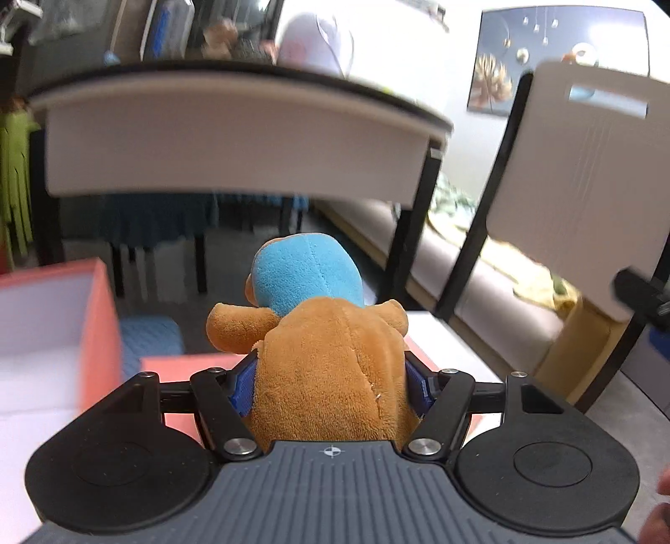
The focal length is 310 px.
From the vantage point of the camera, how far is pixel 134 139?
0.353 meters

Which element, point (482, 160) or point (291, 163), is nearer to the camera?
point (291, 163)

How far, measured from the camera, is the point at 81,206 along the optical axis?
125.9 centimetres

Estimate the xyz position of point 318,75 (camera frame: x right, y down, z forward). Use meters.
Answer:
(-0.017, -0.249, 0.323)

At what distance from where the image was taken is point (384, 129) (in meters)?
0.481

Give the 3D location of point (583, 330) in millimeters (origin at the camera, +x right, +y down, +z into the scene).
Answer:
(599, 117, 565)

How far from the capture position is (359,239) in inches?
62.29

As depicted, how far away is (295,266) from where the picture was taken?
16.5 cm

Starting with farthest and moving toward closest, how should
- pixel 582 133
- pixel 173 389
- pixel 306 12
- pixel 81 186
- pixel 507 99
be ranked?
pixel 507 99 > pixel 306 12 > pixel 81 186 > pixel 582 133 > pixel 173 389

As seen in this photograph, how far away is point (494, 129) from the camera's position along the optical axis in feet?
5.932

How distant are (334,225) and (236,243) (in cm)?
61.2

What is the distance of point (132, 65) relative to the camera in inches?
9.64

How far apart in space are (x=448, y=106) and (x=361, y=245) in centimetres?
156.7

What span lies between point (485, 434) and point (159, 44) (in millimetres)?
675

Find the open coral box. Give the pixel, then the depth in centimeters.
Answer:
(105, 310), 24.1 centimeters

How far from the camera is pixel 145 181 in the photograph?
396 millimetres

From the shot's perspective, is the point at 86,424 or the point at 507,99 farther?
the point at 507,99

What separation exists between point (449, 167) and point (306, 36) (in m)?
2.070

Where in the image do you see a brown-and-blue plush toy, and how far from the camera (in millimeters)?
[331,360], 109 millimeters
